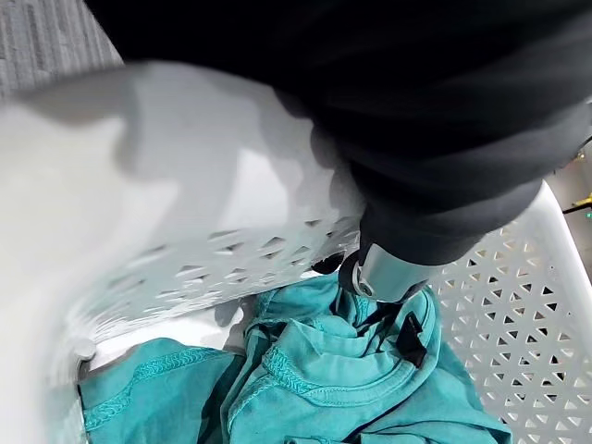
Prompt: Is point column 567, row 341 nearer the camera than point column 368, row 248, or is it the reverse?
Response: Point column 368, row 248.

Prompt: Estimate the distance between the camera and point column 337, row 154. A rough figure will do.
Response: ~0.07 metres.

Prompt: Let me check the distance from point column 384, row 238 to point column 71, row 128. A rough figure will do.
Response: ~0.07 metres.

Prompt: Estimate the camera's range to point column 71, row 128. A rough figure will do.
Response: ~0.05 metres.

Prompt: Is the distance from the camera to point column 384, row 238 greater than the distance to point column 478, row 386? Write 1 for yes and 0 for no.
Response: 0

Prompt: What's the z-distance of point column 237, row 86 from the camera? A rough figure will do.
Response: ~0.06 metres.

